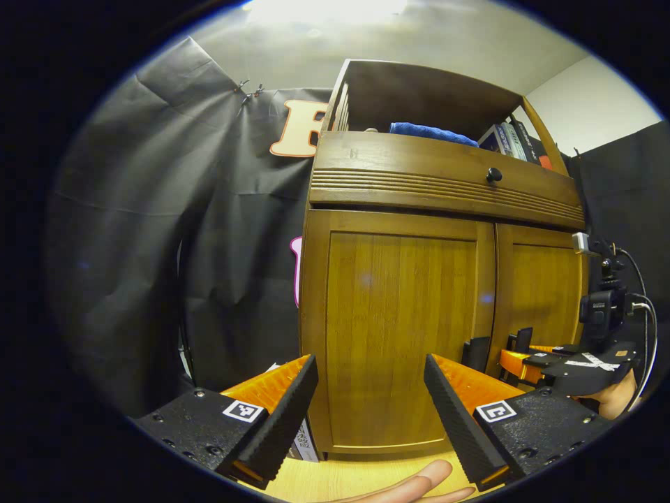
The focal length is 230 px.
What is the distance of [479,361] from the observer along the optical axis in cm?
20.6

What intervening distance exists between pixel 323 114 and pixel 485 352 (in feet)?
3.065

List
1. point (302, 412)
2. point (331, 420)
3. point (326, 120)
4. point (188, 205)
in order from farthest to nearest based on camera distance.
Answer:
point (188, 205) → point (326, 120) → point (331, 420) → point (302, 412)

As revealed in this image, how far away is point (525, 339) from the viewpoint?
20.3 cm

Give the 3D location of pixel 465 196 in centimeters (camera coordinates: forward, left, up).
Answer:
(26.7, -18.0, 9.1)

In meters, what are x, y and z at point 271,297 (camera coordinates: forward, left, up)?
(0.638, 0.193, -0.154)

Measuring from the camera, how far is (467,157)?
0.923 ft

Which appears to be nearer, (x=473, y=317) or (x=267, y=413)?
(x=267, y=413)

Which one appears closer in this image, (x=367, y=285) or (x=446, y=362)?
(x=446, y=362)

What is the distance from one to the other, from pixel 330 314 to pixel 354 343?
0.172 ft

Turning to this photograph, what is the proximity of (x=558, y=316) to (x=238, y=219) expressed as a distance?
826 millimetres

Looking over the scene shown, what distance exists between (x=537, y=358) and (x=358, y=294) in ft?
0.831

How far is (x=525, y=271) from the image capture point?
250mm

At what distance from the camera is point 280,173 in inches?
26.69

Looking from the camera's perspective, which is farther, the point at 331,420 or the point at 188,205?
the point at 188,205

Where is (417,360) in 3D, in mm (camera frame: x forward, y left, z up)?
(250, -104, -165)

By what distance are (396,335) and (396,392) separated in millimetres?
105

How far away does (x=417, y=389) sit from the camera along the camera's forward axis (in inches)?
9.58

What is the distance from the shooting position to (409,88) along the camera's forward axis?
1.565ft

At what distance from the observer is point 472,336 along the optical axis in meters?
0.245

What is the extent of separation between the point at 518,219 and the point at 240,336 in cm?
75.1

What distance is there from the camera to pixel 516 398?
0.050 m

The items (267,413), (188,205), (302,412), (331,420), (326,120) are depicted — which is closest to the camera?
(267,413)
